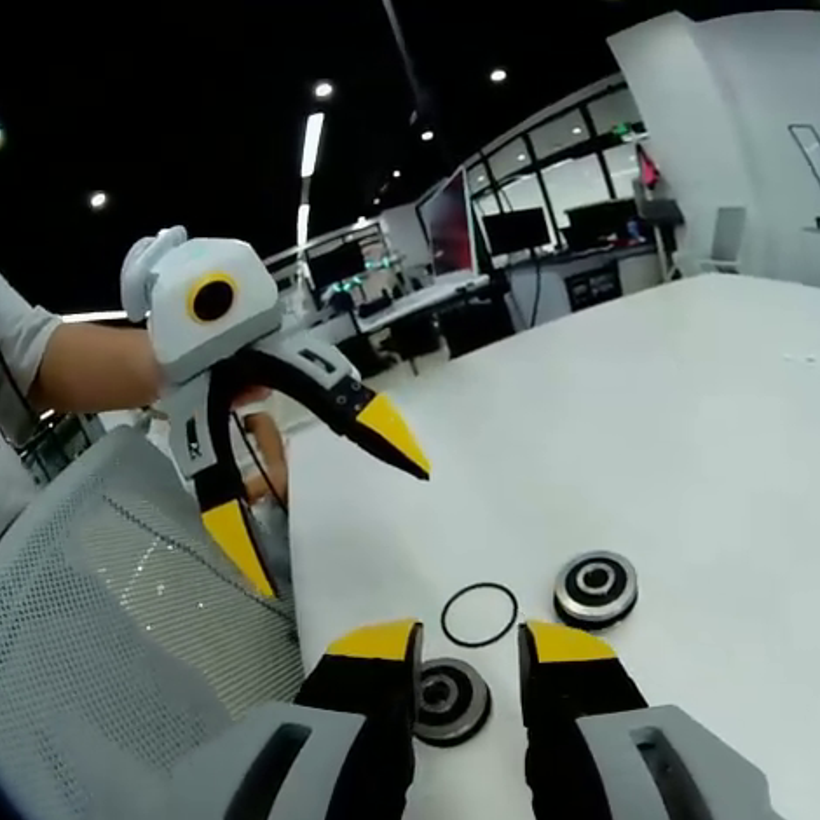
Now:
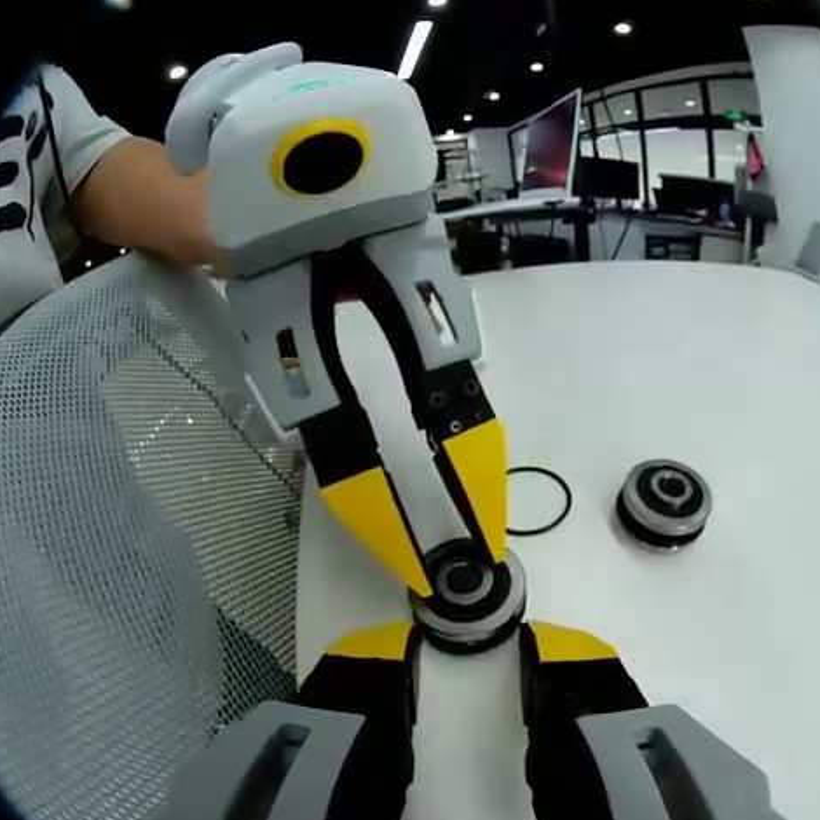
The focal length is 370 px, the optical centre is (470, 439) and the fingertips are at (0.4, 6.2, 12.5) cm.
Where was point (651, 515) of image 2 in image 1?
[583, 609]
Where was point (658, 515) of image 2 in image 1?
[589, 607]
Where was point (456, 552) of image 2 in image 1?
[423, 675]
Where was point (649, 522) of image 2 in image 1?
[583, 615]
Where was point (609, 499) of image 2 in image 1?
[547, 599]
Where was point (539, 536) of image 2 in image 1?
[493, 644]
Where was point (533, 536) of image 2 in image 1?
[486, 646]
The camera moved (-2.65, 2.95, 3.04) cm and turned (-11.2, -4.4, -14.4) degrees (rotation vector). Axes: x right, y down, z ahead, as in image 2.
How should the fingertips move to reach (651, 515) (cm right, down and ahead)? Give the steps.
Match in image 1: (583, 609)
Lens distortion: too large to triangulate
Depth by eye ≈ 13.3 cm
Right of the camera ≈ 7.2 cm
Down from the camera ≈ 3.0 cm
From the fingertips = (right, down, depth) - fingertips = (7.2, 3.0, 13.3) - (0.4, 6.2, 12.5) = (6.8, -3.2, 0.8) cm
Between the fingers? no
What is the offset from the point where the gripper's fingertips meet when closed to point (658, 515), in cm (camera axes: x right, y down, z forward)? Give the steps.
Match in image 1: (589, 607)
Lens distortion: too large to triangulate
Depth by eye ≈ 13.2 cm
Right of the camera ≈ 7.5 cm
Down from the camera ≈ 3.0 cm
From the fingertips = (right, down, depth) - fingertips = (7.5, 3.0, 13.2) - (0.4, 6.2, 12.5) = (7.1, -3.2, 0.7) cm
Between the fingers? no
